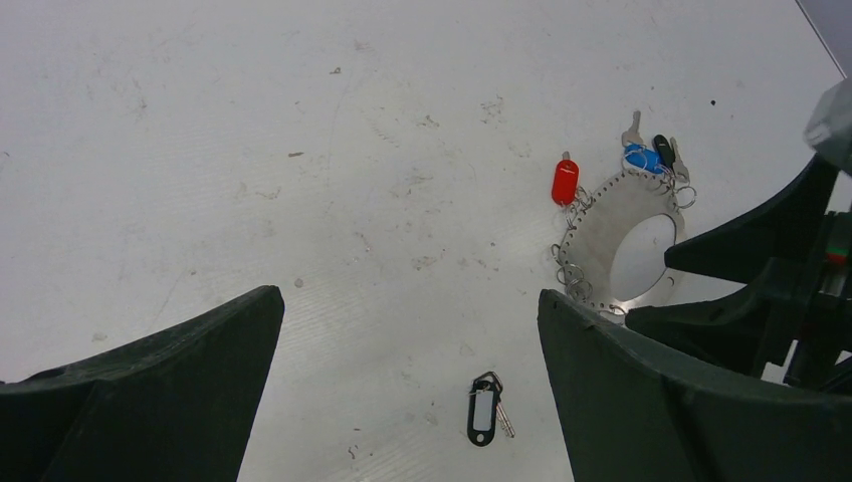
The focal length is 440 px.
Query: Assuming the axes x right, y down, z forward, what is the location of the red tag in centimetres relative to the camera?
Result: (13.7, -6.5, 41.6)
Query: Using the camera's axis convention (x right, y down, z forward), give the vector in centimetres that goes from the gripper's fingertips to the separate silver key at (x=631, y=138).
Result: (22.4, -13.1, 30.5)
